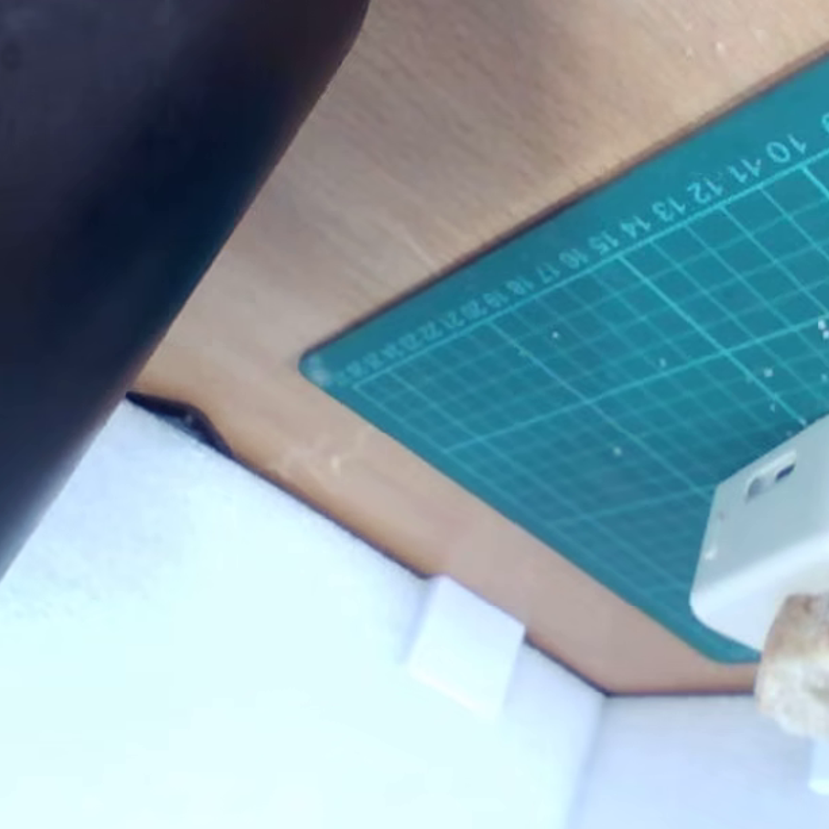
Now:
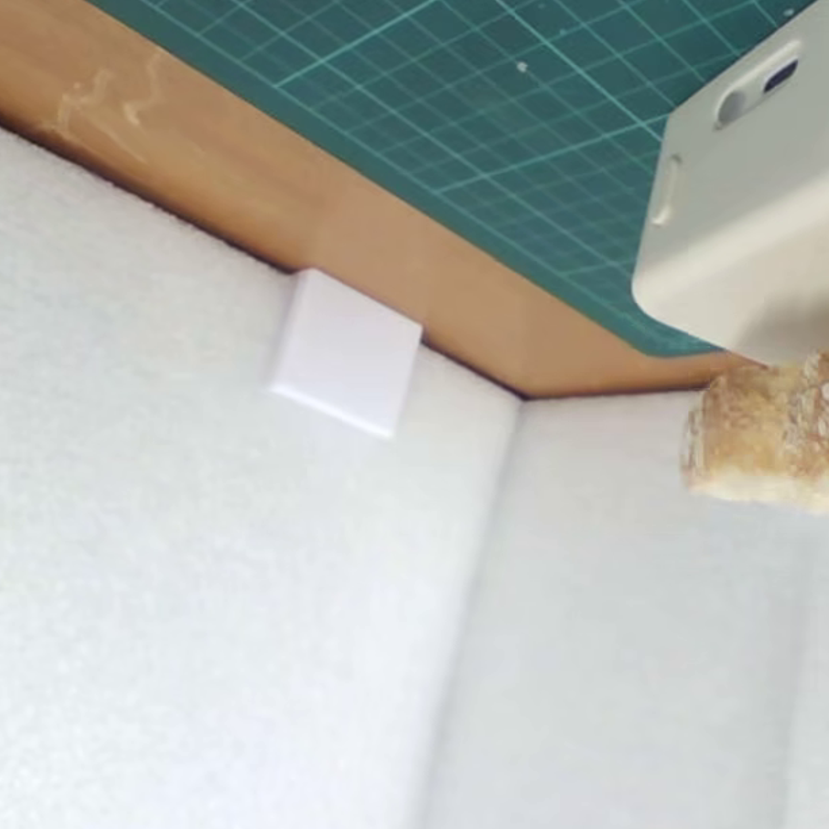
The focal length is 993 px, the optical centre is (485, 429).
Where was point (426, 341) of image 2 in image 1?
[528, 639]
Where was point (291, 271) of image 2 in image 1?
[427, 576]
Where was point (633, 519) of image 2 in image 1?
[703, 806]
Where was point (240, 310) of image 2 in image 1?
[387, 604]
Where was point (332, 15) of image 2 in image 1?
[493, 415]
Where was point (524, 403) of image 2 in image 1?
[607, 699]
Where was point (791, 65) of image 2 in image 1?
[791, 466]
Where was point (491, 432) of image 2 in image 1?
[579, 721]
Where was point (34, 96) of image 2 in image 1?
[271, 447]
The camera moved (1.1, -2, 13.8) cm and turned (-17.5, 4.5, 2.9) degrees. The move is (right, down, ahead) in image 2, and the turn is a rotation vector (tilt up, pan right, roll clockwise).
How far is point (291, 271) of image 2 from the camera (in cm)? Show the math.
Same point in image 1: (427, 576)
Lens distortion: small
With the camera's turn undone = (427, 576) rotated by (17.5, -4.5, -2.9) degrees = (347, 275)
Parallax in x = 347 - 291 = 56 px
Pixels from centre = 347 - 485 = -138 px
Depth = (focal length · move right - pixels from centre · move ahead) / parallax = (993 · 1.1 - (-138) · 13.8) / 56 = (1092.3 - (-1904.4)) / 56 = 2996.7 / 56 = 53.5 cm
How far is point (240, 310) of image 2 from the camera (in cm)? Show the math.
Same point in image 1: (387, 604)
Lens distortion: small
With the camera's turn undone = (387, 604) rotated by (17.5, -4.5, -2.9) degrees = (309, 305)
Parallax in x = 309 - 240 = 69 px
Pixels from centre = 309 - 485 = -176 px
Depth = (focal length · move right - pixels from centre · move ahead) / parallax = (993 · 1.1 - (-176) · 13.8) / 69 = (1092.3 - (-2428.8)) / 69 = 3521.1 / 69 = 51.0 cm
